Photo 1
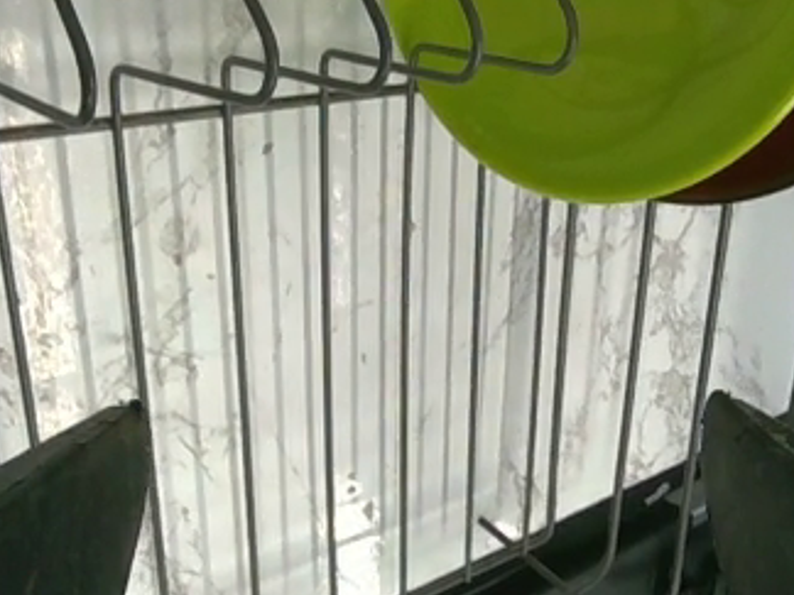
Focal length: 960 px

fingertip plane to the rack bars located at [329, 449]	9.3cm
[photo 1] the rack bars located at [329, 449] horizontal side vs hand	left
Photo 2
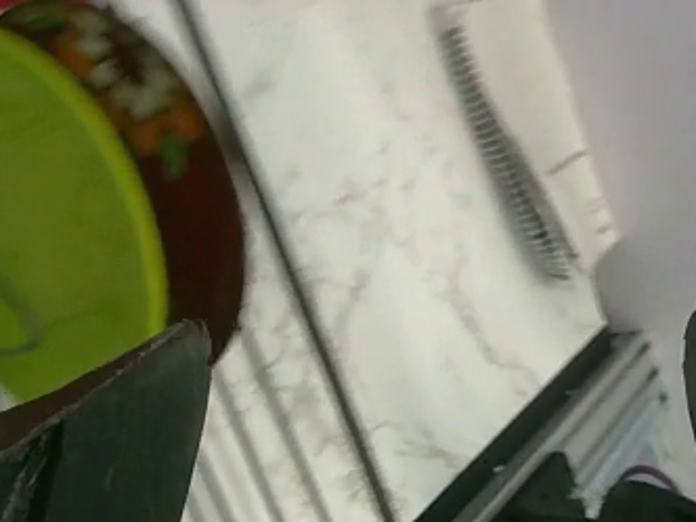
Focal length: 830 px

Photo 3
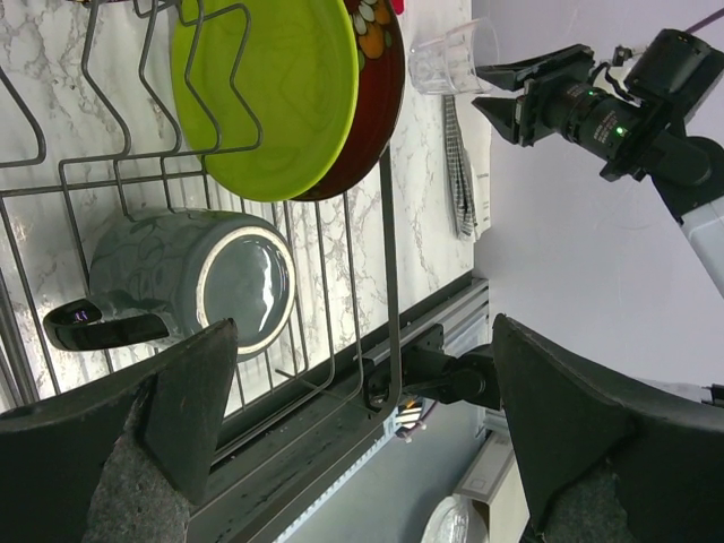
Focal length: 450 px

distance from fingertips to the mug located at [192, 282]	10.9cm
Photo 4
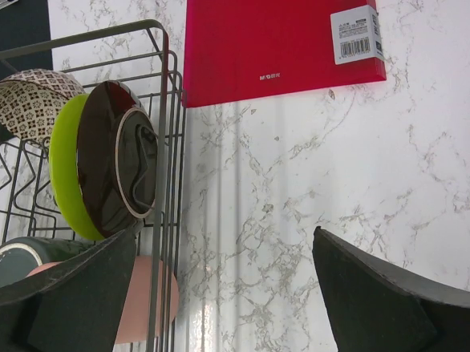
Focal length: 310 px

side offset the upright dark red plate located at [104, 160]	10.1cm to the left
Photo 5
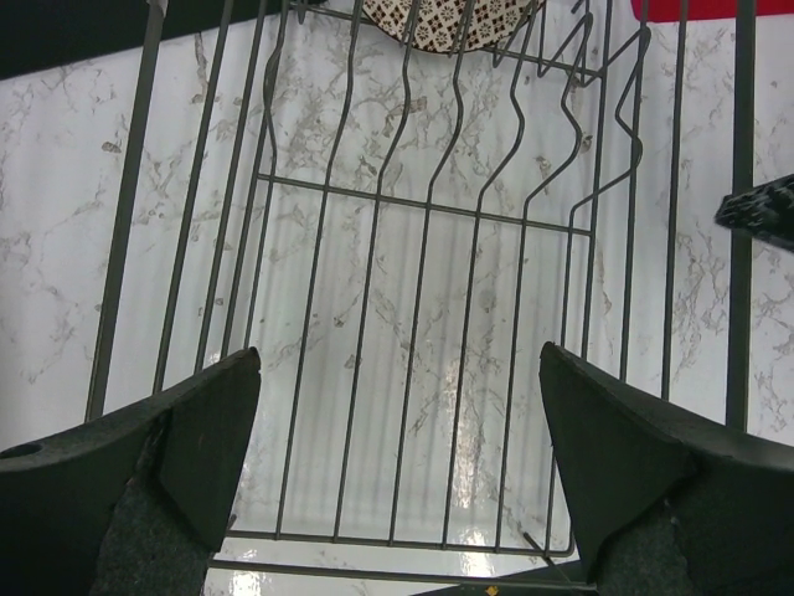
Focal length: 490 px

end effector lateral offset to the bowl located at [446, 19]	2.8cm to the right
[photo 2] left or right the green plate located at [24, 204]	left
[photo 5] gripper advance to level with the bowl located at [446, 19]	23.7cm
